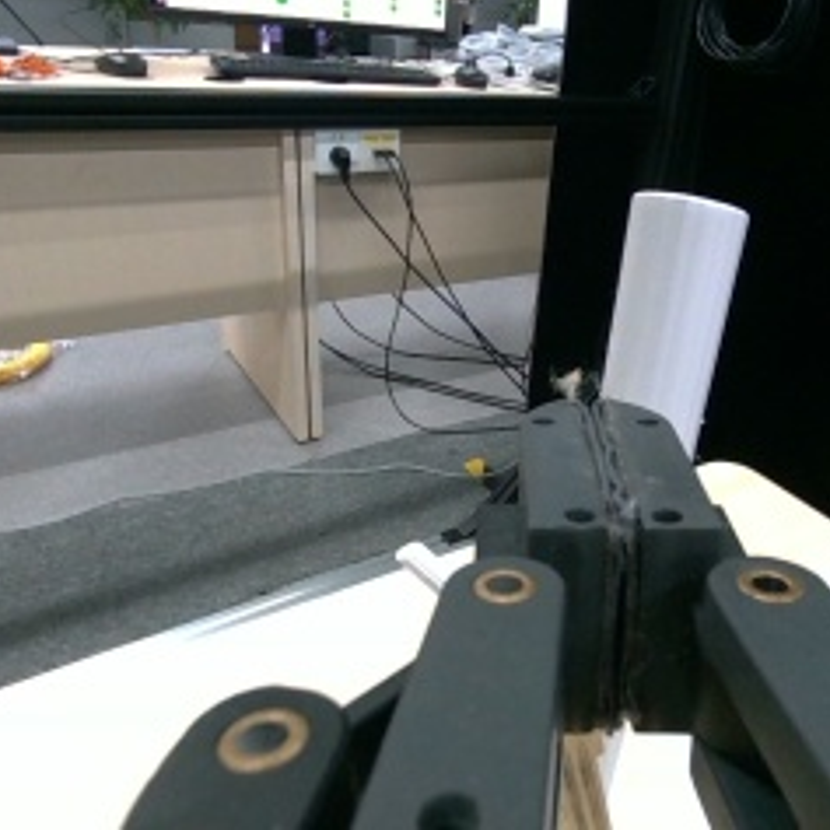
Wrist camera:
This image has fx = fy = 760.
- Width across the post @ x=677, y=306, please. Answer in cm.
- 1.9 cm or so.
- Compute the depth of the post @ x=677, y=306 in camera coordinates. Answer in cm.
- I'd say 12.5 cm.
